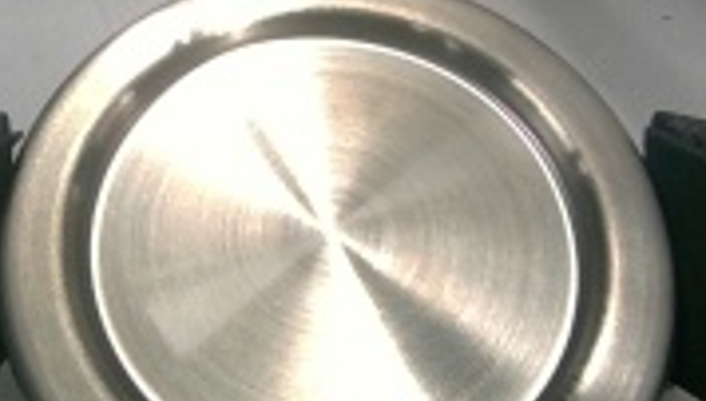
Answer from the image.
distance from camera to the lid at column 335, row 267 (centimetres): 8.2
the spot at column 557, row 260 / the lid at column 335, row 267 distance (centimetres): 2.1
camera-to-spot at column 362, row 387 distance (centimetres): 7.7
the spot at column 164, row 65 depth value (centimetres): 8.9
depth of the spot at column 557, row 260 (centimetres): 8.4
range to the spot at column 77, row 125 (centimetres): 8.4
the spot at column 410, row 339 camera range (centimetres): 7.9
